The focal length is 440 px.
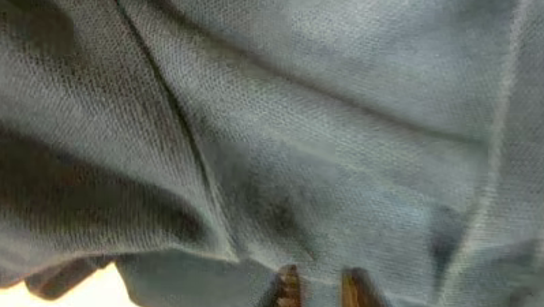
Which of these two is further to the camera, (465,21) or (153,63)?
(153,63)

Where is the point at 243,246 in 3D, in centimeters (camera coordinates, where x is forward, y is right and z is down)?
(11.8, -0.7, 2.4)

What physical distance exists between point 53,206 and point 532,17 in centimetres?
12.8

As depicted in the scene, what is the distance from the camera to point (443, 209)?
0.10 m

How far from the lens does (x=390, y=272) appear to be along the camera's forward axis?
0.11 metres

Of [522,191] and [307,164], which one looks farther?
[307,164]

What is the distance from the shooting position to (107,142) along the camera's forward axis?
0.396 feet

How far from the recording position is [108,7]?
12.5 cm

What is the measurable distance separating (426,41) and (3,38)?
4.28 inches

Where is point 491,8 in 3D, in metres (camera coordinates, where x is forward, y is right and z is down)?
(0.088, 0.047, -0.031)

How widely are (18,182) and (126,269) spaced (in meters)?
0.07

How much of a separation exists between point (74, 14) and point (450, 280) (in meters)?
0.12

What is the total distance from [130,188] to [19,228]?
31mm

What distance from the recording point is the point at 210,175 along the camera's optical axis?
0.380 feet

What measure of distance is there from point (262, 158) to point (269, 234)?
0.064 ft

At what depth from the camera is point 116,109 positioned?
0.382 feet

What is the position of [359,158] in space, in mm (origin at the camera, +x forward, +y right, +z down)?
(106, 21, 1)

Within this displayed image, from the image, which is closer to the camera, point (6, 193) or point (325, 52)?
point (325, 52)

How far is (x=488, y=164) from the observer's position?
9.7cm

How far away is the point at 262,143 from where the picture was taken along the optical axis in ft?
0.37

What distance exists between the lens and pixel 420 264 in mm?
111
